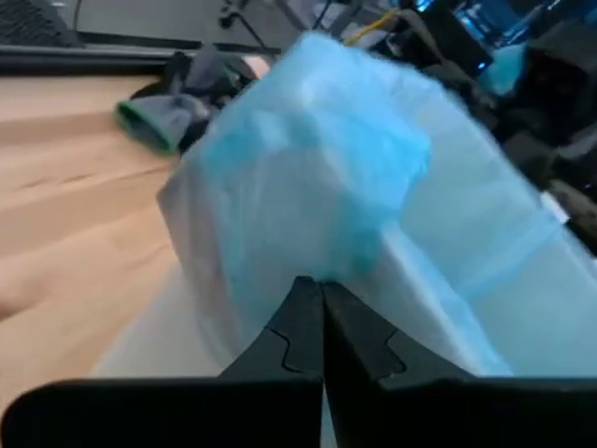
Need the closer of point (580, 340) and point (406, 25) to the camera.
Point (580, 340), it seems.
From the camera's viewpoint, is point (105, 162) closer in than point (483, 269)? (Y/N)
N
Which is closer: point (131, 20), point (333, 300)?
The closer one is point (333, 300).
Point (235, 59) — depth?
Looks like 68.2 centimetres.
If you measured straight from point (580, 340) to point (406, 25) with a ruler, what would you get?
About 84.0 centimetres.
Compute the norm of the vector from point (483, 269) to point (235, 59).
Roughly 58.7 centimetres in a straight line.
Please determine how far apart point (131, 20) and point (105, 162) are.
The distance is about 188.2 centimetres.
